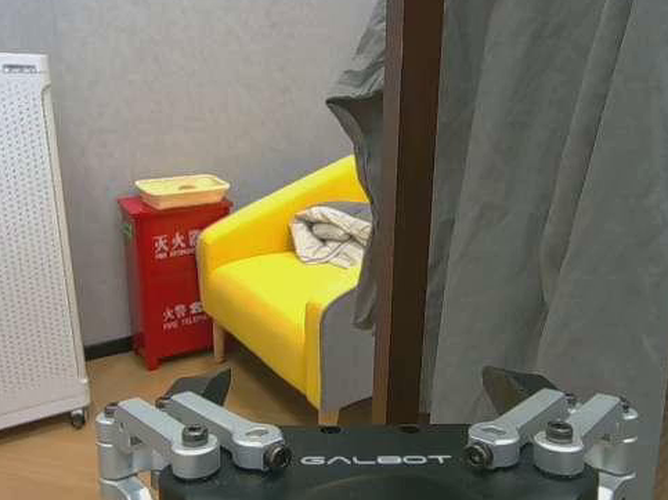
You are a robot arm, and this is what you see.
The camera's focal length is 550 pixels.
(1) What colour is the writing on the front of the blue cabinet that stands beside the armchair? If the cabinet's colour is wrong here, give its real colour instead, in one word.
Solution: Red
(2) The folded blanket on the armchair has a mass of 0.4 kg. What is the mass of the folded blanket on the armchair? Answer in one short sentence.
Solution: The folded blanket has a mass of 0.4 kg.
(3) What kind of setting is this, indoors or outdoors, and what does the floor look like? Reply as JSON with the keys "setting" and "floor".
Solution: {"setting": "indoors", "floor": "brown, wood-look"}
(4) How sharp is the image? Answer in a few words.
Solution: Slightly soft, but clear enough
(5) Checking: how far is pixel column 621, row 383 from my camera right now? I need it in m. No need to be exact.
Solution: approx. 0.3 m
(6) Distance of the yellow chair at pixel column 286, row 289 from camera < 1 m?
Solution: no
